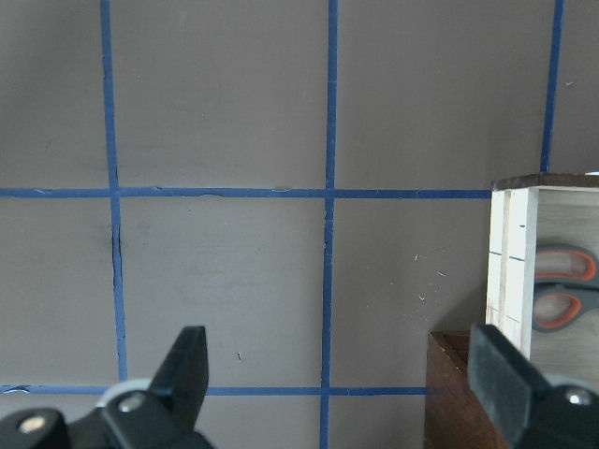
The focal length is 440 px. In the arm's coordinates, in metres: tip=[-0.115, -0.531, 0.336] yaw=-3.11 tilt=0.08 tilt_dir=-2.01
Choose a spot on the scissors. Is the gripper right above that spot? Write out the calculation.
Scissors: at (566, 271)
Spot straight below the gripper: (313, 217)
Error right in the picture ≈ 0.217 m
Error up in the picture ≈ -0.036 m
Picture right, in the arm's axes = (cos(yaw), sin(yaw)) = (cos(-3.11), sin(-3.11)) = (-1.000, -0.032)
Picture up, in the arm's axes = (-sin(yaw), cos(yaw)) = (0.032, -1.000)
Move = error right · picture right + error up · picture up = 0.217 · (-1.000, -0.032) + (-0.036) · (0.032, -1.000) = (-0.218, 0.029) m
Target = tip + move = (-0.115, -0.531) + (-0.218, 0.029) = (-0.333, -0.502) m
Distance to move = √((-0.218)² + 0.029²) = 0.220 m
Lined up (within 0.02 m)? 0.220 ≥ 0.02, so no
